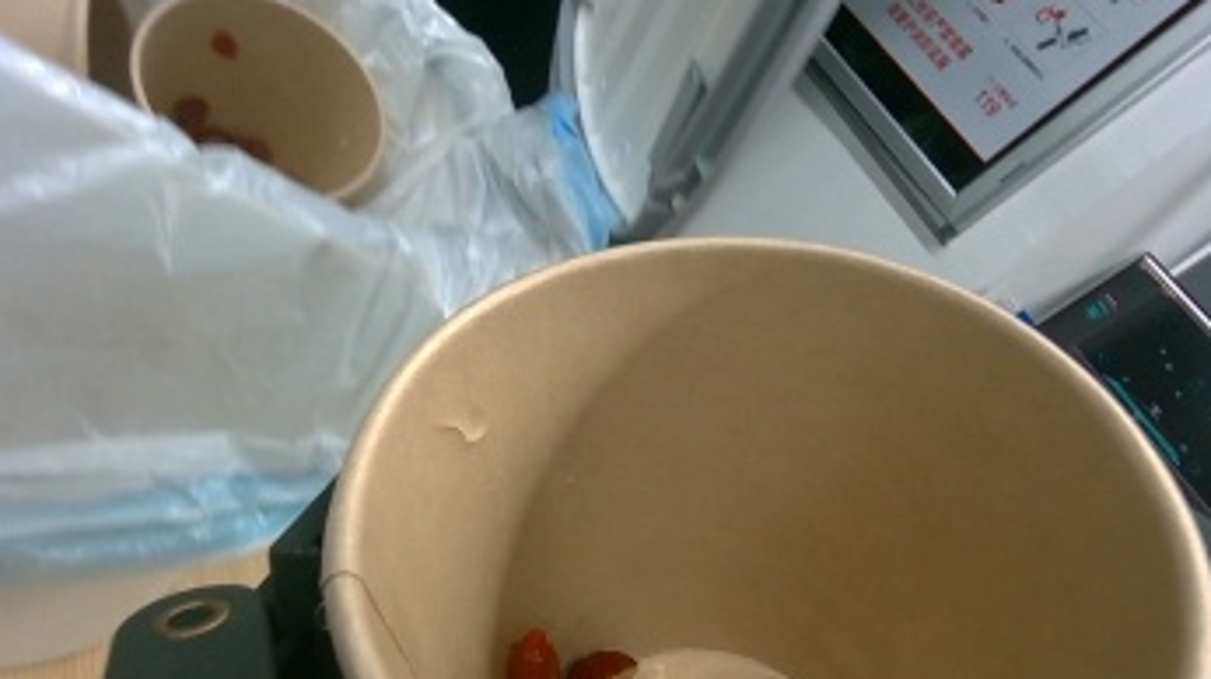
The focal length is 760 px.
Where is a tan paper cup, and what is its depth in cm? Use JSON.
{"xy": [733, 460], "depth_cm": 12.1}
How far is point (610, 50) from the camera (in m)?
0.254
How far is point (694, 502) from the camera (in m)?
0.126
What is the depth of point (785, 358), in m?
0.107
